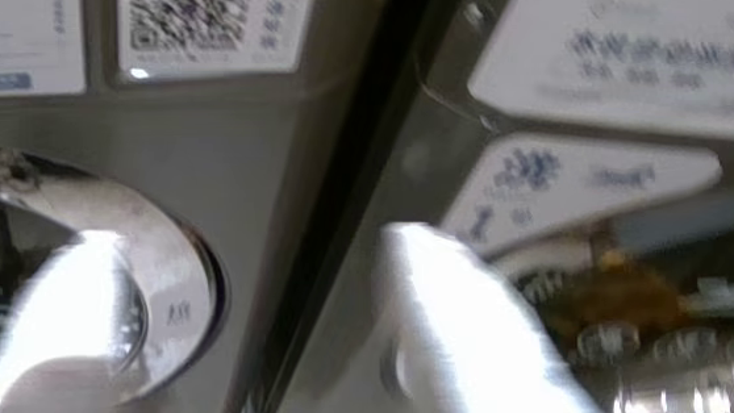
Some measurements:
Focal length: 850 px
For this photo, is pixel (x=301, y=11) or pixel (x=710, y=378) closer to the camera?
pixel (x=301, y=11)

What's the distance to pixel (x=480, y=190) from the camera position in millimeters? Just the number.
611

If you measured straight from pixel (x=683, y=84) to pixel (x=301, y=11) with a ruler, what would you get in millimeters? Just the number.
220

Camera distance of pixel (x=713, y=180) in millimeters? Just the number.
620

